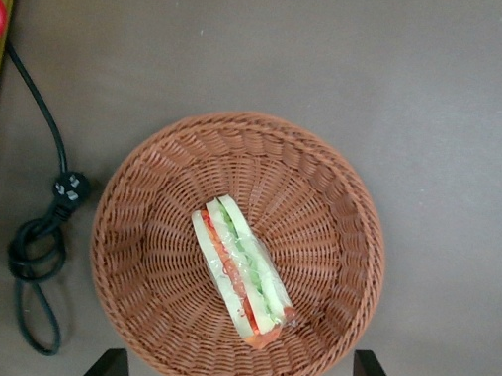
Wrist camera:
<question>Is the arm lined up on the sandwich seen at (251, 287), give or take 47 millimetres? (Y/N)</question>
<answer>Y</answer>
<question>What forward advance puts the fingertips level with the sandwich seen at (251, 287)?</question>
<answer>167 millimetres</answer>
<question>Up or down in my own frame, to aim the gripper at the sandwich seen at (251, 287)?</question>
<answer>down</answer>
